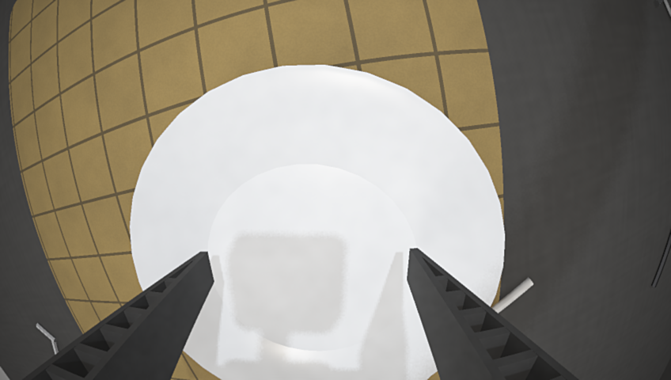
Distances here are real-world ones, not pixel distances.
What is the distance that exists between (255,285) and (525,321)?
155mm

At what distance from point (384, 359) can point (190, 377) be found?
13.1 centimetres

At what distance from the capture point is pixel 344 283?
133mm

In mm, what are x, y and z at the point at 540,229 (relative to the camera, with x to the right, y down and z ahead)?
(105, 21, 129)

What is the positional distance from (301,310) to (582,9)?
21.5 centimetres

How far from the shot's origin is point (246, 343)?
0.140 meters

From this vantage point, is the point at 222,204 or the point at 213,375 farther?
the point at 213,375

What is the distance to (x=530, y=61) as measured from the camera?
0.110 m

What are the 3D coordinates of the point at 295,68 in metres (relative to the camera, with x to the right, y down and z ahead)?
(-0.014, -0.043, 0.100)

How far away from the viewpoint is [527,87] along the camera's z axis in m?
0.113

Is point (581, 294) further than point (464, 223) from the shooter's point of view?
Yes

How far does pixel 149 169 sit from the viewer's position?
11.0cm

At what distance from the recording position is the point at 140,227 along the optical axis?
118 millimetres

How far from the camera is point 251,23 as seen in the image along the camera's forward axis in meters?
0.110

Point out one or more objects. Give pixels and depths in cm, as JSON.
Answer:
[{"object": "hex key", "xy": [50, 336], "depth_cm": 16.2}, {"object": "plate", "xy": [315, 222], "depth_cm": 12.6}]

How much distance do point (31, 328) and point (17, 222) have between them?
134 mm

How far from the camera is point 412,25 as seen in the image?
4.29 inches

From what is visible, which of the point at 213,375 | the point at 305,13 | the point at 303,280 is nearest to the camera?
the point at 305,13
